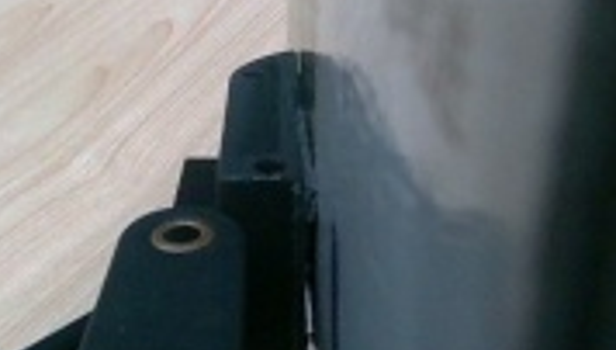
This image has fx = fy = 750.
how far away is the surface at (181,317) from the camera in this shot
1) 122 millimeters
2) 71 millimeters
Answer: 2
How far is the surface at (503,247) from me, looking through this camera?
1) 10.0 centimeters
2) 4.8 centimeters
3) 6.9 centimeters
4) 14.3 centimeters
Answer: 2
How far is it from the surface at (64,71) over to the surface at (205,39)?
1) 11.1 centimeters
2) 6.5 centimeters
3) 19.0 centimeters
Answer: 2
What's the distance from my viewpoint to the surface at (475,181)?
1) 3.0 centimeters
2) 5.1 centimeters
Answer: 2
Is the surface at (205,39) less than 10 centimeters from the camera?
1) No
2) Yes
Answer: 1
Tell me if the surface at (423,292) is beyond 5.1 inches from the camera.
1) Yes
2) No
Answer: 2
